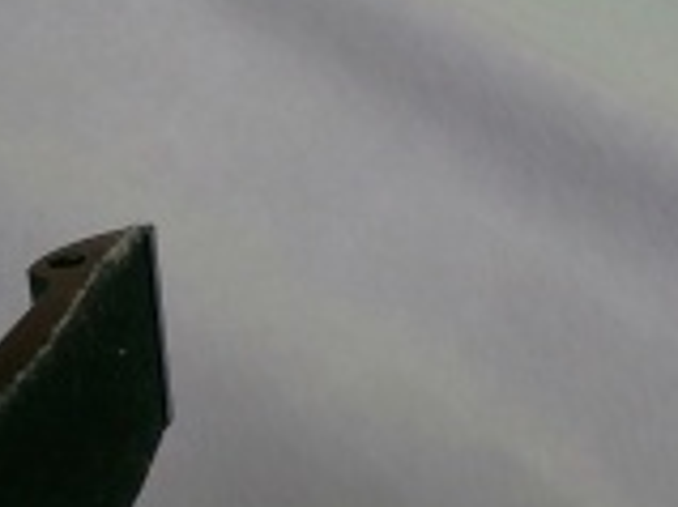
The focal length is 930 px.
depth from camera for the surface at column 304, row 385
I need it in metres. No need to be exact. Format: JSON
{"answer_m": 0.17}
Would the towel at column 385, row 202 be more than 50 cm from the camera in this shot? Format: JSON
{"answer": false}
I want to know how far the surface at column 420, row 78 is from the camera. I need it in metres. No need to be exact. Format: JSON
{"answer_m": 0.23}
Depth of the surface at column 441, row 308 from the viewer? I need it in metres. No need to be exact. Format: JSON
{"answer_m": 0.18}
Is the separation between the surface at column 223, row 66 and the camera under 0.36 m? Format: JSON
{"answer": true}
